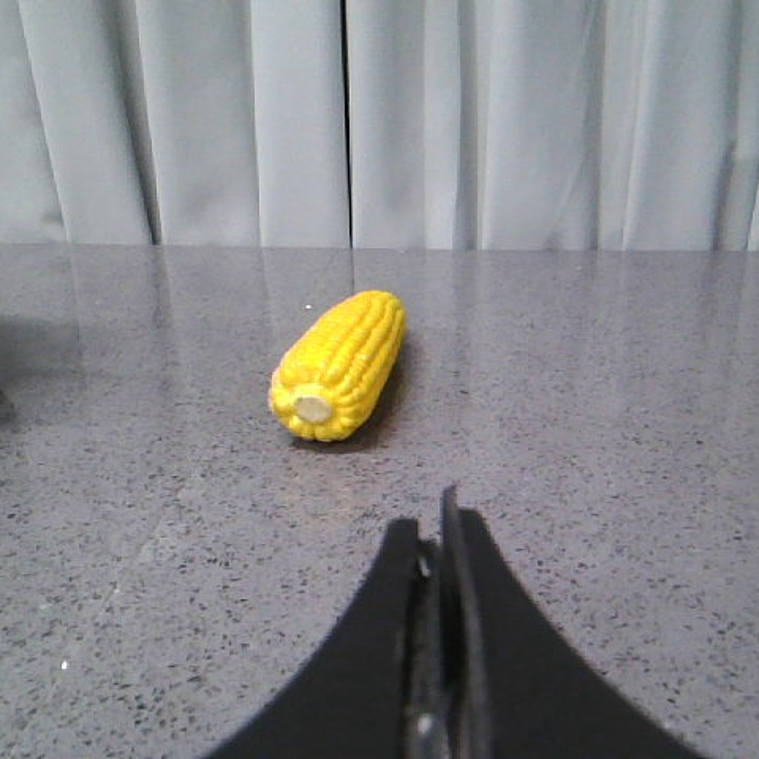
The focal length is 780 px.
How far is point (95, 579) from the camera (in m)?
0.280
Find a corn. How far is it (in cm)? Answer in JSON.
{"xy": [329, 378], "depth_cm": 35.8}
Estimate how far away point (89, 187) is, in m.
0.758
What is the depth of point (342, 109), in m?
0.729
